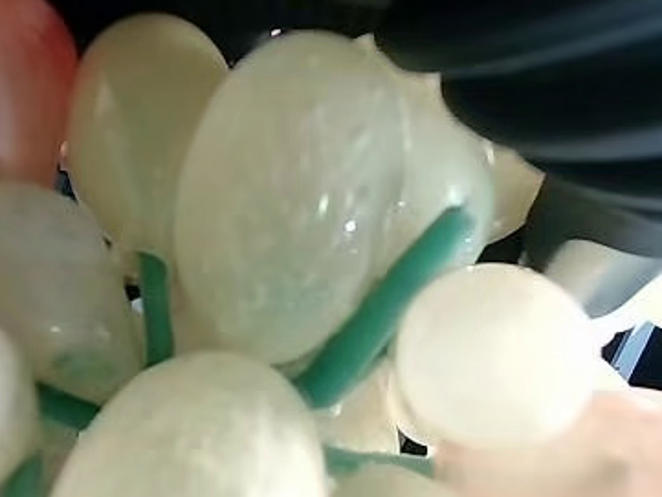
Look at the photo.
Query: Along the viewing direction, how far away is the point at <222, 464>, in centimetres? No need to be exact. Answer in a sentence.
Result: The distance from the camera to the point at <222, 464> is 6 cm.
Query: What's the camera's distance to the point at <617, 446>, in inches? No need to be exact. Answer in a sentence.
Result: Relative to the camera, the point at <617, 446> sits at a depth of 3 in.
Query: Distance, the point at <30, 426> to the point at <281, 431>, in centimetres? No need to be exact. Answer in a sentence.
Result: Taking depth into account, the point at <30, 426> and the point at <281, 431> are 3 cm apart.
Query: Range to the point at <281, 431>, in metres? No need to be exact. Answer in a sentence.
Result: The depth of the point at <281, 431> is 0.06 m.
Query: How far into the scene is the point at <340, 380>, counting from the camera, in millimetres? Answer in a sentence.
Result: Measured from the camera, the point at <340, 380> is 74 mm away.
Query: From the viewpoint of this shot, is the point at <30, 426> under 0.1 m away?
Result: Yes.
